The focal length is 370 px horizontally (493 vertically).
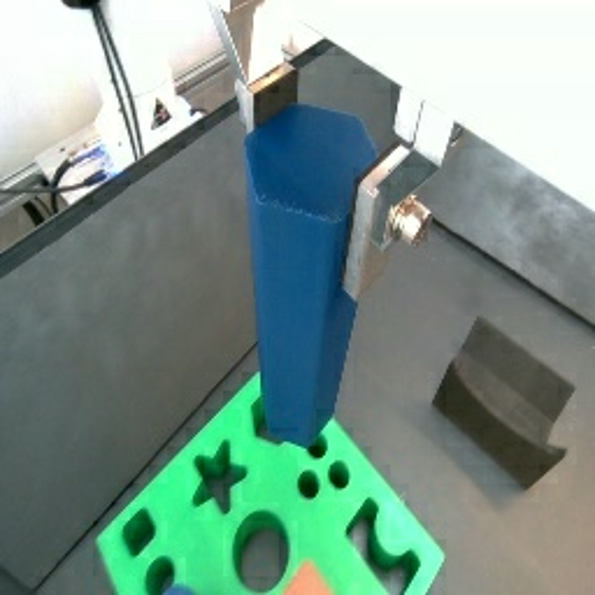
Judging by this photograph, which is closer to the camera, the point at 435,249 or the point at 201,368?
the point at 201,368

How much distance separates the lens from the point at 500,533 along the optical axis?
1.249ft

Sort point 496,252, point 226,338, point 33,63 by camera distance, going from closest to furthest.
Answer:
point 226,338
point 496,252
point 33,63

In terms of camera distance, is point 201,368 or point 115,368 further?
point 201,368

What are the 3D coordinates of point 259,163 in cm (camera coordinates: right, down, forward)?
(-1.1, -3.6, 12.9)

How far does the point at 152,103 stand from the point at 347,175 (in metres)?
0.522

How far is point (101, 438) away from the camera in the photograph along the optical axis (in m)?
0.389

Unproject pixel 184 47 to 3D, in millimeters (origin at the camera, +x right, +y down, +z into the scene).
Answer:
(-283, -507, 965)

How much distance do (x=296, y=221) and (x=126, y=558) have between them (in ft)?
1.065

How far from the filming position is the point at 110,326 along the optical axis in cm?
39.5

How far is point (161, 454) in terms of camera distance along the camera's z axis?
0.426 metres

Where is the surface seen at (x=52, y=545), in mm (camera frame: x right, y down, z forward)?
(-242, 187, 366)

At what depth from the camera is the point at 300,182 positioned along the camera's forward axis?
12.4 centimetres

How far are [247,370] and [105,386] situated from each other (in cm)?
16.8

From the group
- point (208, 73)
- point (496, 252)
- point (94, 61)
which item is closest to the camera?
point (94, 61)

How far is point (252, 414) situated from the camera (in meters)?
0.406

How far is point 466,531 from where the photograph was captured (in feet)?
1.253

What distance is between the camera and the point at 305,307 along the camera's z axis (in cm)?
14.7

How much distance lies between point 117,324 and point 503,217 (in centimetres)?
55.0

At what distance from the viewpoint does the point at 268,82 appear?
0.431ft

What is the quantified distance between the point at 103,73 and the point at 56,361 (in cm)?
32.8

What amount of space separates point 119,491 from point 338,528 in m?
0.242

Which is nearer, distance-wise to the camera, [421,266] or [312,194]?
[312,194]
